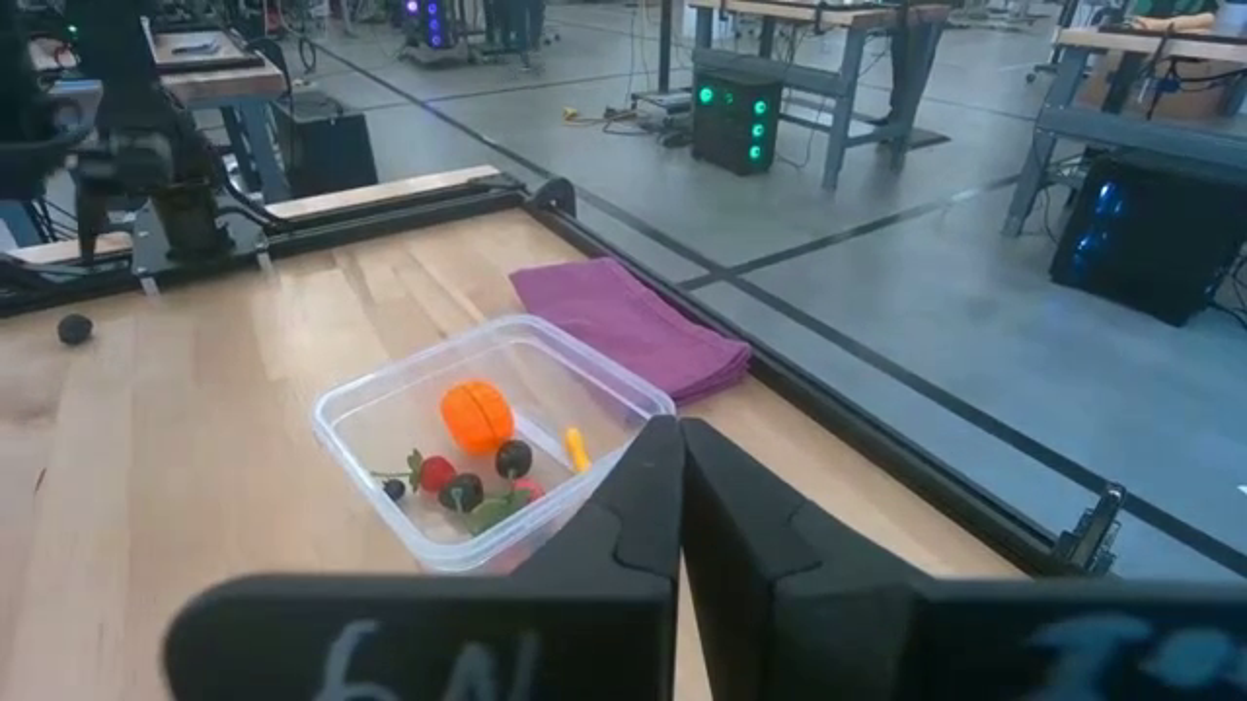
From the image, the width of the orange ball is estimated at 0.040 m.
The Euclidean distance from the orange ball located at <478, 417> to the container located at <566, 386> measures 0.069 m.
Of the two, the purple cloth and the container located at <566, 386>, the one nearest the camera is the container.
